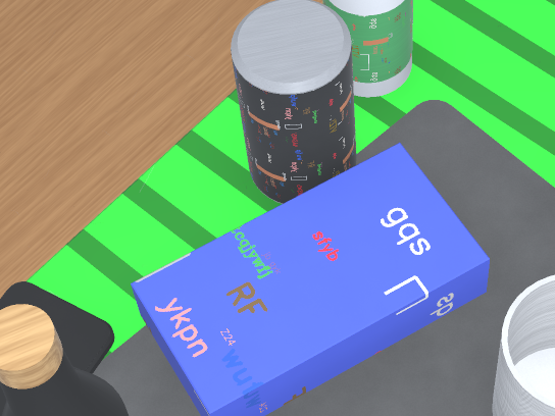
[request] What depth would a depth sensor at the camera report for the box at pixel column 310, row 290?
[reply] 80.4 cm
[request] If I'm looking through this camera, how far away is the bottle at pixel column 372, row 4?
[reply] 84.4 cm
[request] Please report the distance between the lens and the can at pixel column 295, row 95.
[reply] 78.0 cm
[request] how much further back is the spot at column 40, row 236 compared to the spot at column 364, row 386
[reply] 109.2 cm
[request] Kindly provide the distance between the spot at column 369, row 276 and the can at pixel column 295, row 95.
[reply] 11.0 cm
[request] What depth does the camera see the spot at column 369, row 276 at?
[reply] 80.5 cm
